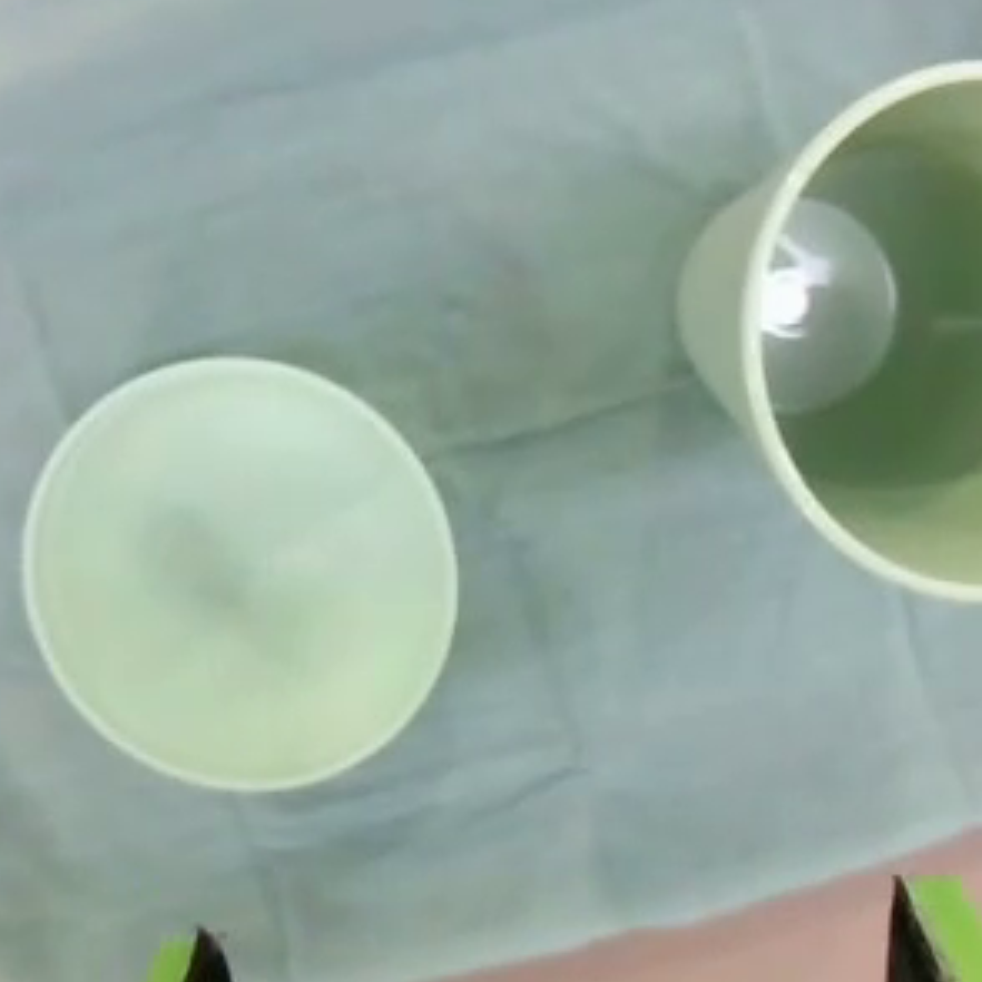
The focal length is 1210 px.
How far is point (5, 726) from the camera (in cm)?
36.2
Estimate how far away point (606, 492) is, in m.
0.354
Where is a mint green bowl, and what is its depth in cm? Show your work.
Location: (238, 572)
Endpoints: (25, 574), (455, 574)
Apparent size = 455 - 25 = 430 px
True size ≈ 11.8 cm
Depth = focal length * true size / apparent size = 1210 * 11.8 / 430 = 33.2 cm
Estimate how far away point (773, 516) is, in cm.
35.8
